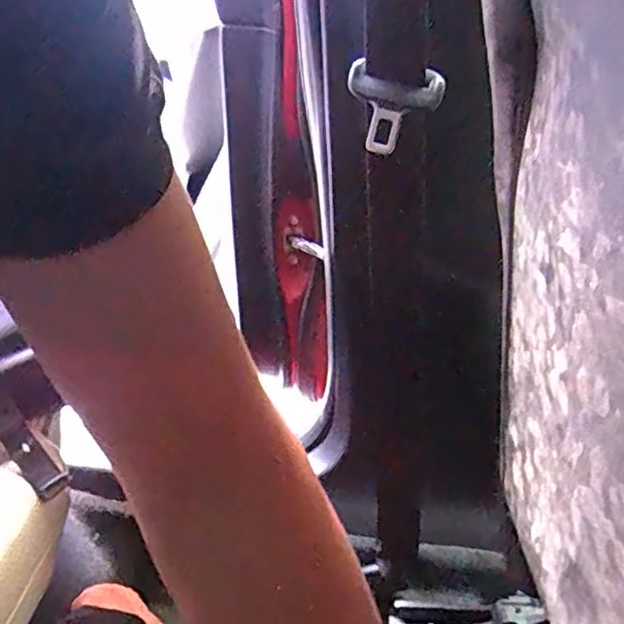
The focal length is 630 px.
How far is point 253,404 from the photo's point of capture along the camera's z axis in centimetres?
24.5

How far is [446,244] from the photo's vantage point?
547 millimetres

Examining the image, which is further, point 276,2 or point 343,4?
point 276,2

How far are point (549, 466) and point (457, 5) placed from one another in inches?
12.59

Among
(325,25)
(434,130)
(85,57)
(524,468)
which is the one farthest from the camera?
(325,25)

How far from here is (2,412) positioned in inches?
17.47

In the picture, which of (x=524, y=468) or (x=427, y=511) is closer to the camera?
(x=524, y=468)

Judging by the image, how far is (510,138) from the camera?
1.429 ft

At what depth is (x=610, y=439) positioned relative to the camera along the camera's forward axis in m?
0.304

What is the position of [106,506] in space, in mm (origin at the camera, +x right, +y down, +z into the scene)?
(-231, 218, 706)

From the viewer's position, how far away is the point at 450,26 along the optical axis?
459 millimetres

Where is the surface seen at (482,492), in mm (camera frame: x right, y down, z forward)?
(185, 196, 683)

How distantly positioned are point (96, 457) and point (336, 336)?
0.306 meters

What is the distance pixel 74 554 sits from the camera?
2.136ft

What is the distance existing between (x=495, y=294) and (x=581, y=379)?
0.220m

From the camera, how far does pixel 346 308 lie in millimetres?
662

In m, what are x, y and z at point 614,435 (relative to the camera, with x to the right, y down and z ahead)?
(0.143, 0.058, 0.298)

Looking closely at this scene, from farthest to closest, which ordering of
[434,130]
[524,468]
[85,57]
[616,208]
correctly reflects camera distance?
1. [434,130]
2. [524,468]
3. [616,208]
4. [85,57]

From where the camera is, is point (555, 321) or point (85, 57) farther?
point (555, 321)

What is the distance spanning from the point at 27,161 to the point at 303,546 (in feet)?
0.586

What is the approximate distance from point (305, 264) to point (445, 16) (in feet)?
1.259

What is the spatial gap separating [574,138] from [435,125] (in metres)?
0.189

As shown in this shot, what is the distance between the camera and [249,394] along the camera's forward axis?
0.803ft
